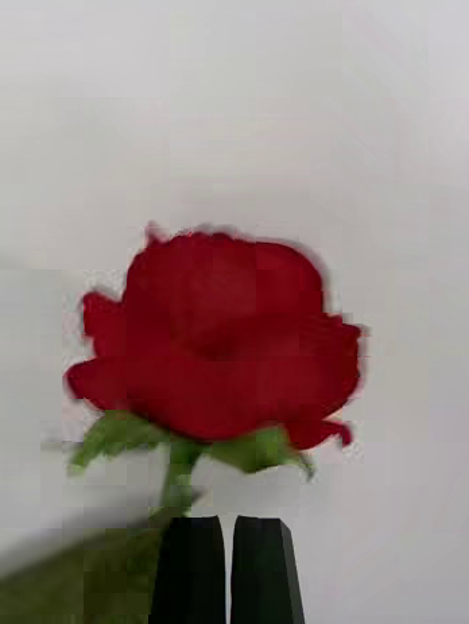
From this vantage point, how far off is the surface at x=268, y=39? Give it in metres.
About 0.249m.
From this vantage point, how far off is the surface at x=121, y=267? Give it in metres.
About 0.223m.
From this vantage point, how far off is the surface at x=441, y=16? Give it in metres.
About 0.285m.
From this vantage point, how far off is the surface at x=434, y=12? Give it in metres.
About 0.284m.
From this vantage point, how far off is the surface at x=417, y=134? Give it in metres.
About 0.277m.
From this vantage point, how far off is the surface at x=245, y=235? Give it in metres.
About 0.242m.
